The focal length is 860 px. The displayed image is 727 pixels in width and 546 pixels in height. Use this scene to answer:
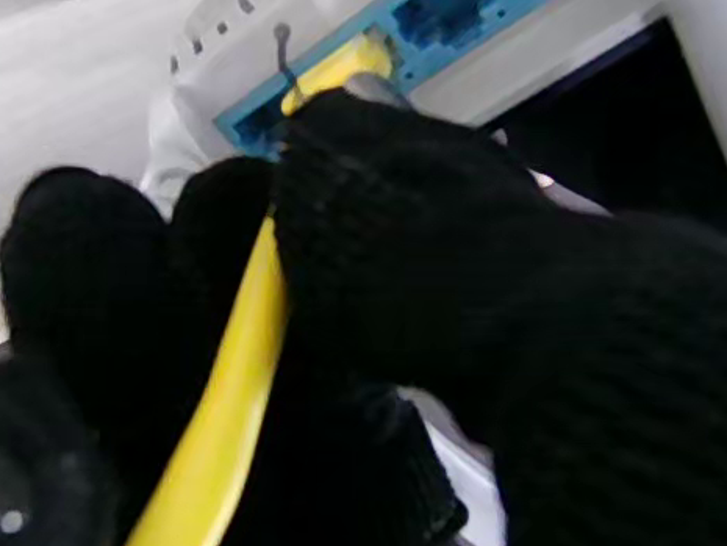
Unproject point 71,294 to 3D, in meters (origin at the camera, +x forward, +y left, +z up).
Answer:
(0.094, 0.033, -0.002)

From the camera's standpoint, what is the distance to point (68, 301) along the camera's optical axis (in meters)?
0.094

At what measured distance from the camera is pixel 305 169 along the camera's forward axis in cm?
8.5

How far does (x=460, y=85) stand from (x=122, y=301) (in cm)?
5.4

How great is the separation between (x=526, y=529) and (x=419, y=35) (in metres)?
0.072

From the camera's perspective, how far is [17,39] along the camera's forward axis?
19.3 centimetres

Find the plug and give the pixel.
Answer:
[341, 68]

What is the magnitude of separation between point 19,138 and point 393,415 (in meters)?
0.174

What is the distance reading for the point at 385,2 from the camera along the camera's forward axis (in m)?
0.113

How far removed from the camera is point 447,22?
0.368 feet

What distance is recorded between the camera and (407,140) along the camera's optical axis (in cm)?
8.4

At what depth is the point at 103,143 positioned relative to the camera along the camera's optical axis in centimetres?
29.3

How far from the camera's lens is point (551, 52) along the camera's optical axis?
0.362ft

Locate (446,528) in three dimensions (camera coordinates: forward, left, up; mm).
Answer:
(120, -11, -35)

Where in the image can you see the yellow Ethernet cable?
[199, 484]
